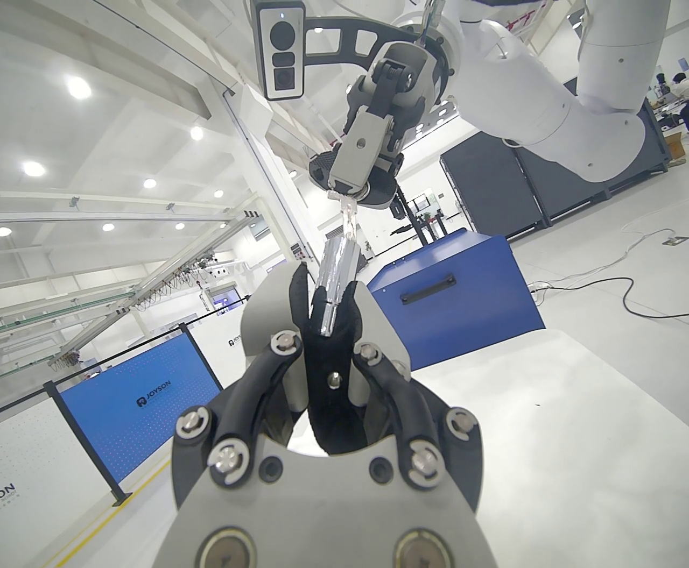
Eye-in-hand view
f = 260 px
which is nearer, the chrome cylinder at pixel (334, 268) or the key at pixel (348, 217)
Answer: the chrome cylinder
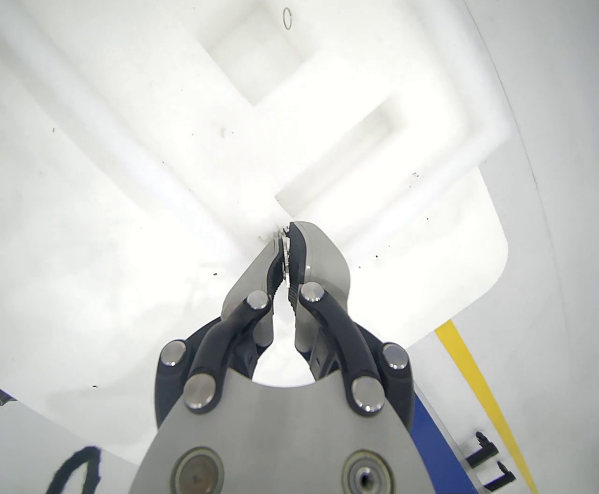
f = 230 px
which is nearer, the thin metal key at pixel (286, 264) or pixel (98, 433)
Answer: the thin metal key at pixel (286, 264)
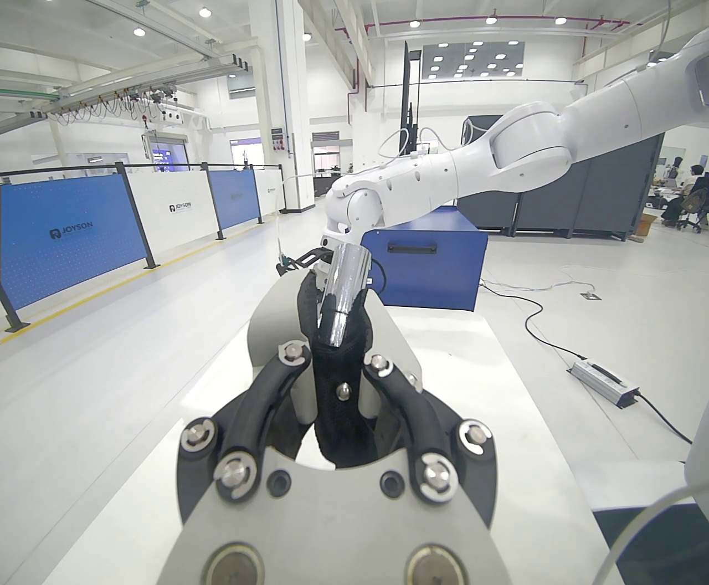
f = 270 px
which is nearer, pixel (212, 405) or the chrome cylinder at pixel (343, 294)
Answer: the chrome cylinder at pixel (343, 294)
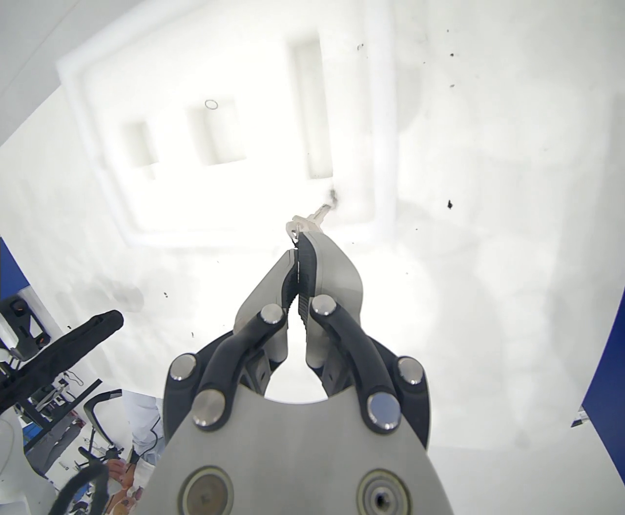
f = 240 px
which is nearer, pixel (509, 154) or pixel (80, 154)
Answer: pixel (509, 154)
